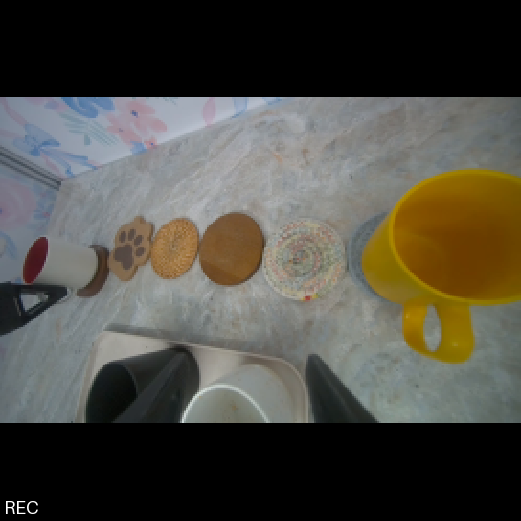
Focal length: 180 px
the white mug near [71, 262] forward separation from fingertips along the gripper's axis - 244 millimeters.
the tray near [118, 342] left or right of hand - Left.
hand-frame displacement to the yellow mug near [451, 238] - Right 197 millimeters / up 26 millimeters / forward 100 millimeters.
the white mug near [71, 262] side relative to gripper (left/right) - Left.
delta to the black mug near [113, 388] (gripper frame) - Left 152 millimeters / down 133 millimeters / forward 67 millimeters.
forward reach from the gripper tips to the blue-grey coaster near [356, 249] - 141 millimeters.
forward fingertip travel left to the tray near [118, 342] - 173 millimeters.
